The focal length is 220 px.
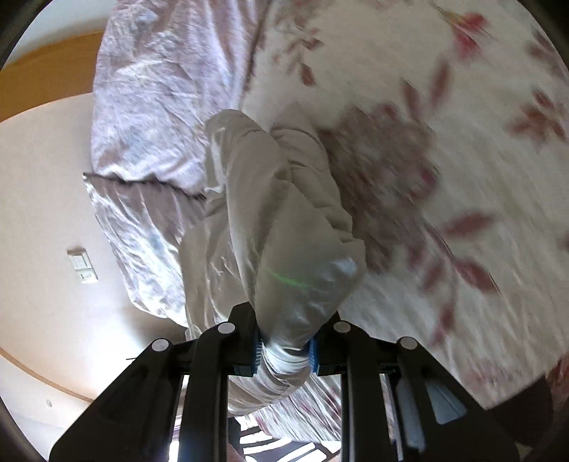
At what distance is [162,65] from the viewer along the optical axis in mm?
206

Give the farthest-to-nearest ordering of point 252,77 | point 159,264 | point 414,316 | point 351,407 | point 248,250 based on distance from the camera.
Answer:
point 159,264
point 252,77
point 414,316
point 248,250
point 351,407

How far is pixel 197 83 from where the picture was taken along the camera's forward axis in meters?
0.252

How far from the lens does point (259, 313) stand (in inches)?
3.24

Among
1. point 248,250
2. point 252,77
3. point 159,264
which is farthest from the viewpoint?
point 159,264

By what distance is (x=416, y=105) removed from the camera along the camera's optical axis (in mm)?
102

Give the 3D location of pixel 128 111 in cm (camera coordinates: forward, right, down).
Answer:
(24.2, -24.5, -19.1)

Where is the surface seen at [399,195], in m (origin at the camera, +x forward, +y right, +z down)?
(0.125, 0.073, -0.023)

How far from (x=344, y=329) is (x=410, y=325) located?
0.255 ft

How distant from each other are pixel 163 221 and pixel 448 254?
0.459 meters

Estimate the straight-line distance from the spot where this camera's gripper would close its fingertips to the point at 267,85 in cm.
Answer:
24.5

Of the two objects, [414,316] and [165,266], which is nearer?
[414,316]

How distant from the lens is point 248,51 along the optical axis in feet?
0.771

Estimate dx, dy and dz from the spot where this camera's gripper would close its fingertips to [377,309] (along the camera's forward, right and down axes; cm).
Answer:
(1.2, 6.6, 1.9)

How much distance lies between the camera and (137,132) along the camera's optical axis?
0.885 feet

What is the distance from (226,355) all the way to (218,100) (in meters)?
0.340

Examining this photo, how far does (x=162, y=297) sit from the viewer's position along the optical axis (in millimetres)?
563

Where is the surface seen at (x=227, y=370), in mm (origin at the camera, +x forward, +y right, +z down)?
(63, -20, 48)

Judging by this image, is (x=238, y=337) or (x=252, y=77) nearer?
(x=238, y=337)

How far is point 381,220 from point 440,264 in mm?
51

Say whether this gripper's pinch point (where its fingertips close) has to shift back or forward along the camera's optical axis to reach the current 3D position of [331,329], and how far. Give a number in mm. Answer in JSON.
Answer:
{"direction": "back", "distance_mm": 50}

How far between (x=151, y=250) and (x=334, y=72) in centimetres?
48.2

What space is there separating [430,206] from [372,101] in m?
0.084

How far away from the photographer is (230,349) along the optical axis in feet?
0.228

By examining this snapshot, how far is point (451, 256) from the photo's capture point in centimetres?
9.8

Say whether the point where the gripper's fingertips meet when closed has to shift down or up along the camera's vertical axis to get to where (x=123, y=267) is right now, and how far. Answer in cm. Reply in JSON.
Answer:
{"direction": "down", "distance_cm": 5.7}

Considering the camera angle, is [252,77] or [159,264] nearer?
[252,77]
